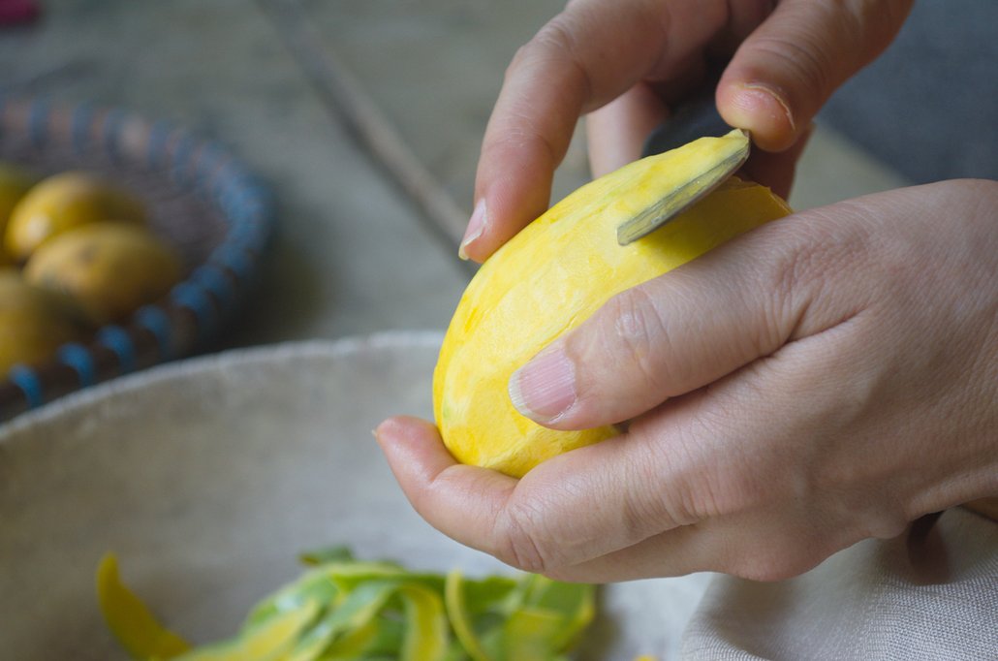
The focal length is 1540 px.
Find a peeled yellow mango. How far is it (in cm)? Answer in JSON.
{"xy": [571, 294], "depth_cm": 32.3}
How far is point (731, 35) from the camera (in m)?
0.434
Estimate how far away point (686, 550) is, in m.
0.342
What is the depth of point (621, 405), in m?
0.307
